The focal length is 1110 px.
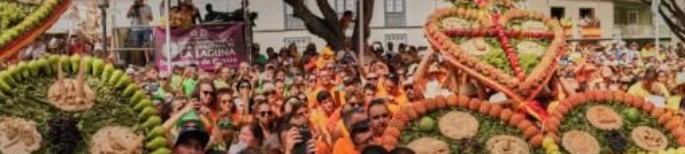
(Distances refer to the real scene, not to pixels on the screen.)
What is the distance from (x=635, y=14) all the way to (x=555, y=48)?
6049 centimetres

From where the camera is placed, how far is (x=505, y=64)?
30.6 feet

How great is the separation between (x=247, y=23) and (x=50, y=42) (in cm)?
468

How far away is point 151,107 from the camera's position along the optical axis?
18.2ft

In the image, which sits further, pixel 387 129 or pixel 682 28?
pixel 682 28

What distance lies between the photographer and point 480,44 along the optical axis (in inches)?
373

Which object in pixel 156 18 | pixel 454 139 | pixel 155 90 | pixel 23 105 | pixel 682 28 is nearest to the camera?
pixel 23 105

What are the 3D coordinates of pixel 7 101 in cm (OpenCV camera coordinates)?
(-159, 11, 538)

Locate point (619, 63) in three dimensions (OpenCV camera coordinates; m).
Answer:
(4.43, -0.21, 17.59)

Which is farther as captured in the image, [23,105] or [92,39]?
[92,39]

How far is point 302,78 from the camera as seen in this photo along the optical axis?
16884 mm

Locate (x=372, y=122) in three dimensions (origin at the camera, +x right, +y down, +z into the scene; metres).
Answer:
(0.21, 0.31, 7.51)

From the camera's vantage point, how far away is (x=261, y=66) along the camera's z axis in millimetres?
21331

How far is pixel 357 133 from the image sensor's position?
23.7 feet

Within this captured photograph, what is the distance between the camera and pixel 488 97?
935 cm

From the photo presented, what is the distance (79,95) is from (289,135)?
73.7 inches

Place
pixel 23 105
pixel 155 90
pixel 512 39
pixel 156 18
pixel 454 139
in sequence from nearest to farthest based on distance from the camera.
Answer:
pixel 23 105 → pixel 454 139 → pixel 512 39 → pixel 155 90 → pixel 156 18

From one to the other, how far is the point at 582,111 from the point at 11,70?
11.2 feet

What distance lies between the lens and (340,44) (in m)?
23.7

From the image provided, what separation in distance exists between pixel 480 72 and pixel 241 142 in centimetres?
211

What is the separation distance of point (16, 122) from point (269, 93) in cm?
786

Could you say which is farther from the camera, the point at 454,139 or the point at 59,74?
the point at 454,139

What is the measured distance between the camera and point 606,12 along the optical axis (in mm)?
62996
